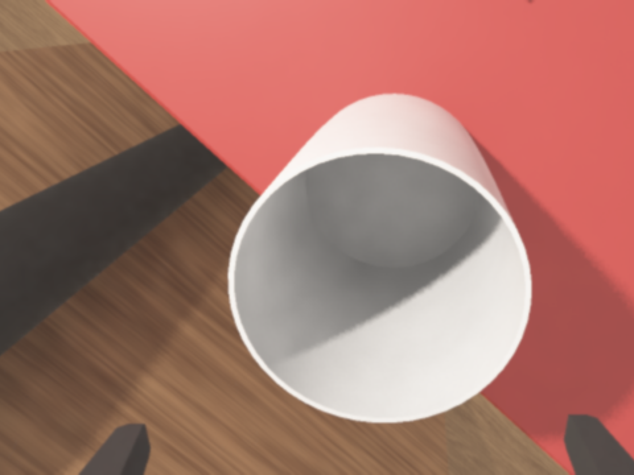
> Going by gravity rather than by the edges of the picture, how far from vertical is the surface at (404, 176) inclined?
90 deg
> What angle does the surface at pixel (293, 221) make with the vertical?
1 deg
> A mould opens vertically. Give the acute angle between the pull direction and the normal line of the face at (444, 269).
89 deg
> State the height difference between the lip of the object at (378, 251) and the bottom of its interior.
0.093 meters
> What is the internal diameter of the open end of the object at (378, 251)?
0.067 meters
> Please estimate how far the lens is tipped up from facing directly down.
22 deg
